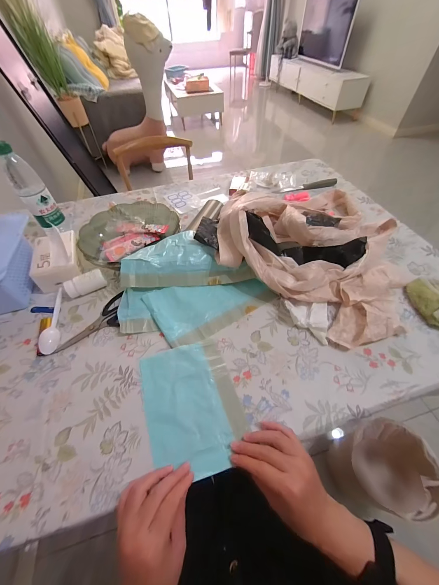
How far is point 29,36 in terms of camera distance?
1.661 meters

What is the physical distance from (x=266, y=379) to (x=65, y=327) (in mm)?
405

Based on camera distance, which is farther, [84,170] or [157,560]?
[84,170]

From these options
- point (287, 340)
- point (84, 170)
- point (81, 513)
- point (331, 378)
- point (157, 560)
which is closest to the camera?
point (157, 560)

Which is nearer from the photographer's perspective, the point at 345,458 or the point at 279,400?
the point at 279,400

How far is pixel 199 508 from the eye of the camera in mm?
425

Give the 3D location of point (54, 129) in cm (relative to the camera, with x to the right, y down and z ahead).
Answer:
(-108.6, -107.3, 153.1)

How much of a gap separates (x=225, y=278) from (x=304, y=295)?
17.0 cm

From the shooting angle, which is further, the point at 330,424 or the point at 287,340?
the point at 287,340

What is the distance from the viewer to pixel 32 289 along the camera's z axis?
52.7 cm

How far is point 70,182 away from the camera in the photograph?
73.76 inches

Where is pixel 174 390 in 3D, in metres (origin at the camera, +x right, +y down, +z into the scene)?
(-0.074, 0.162, 0.386)

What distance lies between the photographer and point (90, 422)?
1.198 feet

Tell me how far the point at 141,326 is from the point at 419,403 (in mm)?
1289

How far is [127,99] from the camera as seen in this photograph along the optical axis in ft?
7.003

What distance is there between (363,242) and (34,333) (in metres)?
0.720

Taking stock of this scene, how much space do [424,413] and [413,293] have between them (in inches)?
35.77

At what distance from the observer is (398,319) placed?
0.465 metres

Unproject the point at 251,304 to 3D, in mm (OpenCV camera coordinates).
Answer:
(67, 25, 492)

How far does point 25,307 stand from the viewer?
49.9 cm

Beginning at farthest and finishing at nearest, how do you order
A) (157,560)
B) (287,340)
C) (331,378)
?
1. (287,340)
2. (331,378)
3. (157,560)

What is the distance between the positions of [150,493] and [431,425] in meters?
1.255

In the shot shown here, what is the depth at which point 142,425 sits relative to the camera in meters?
0.359
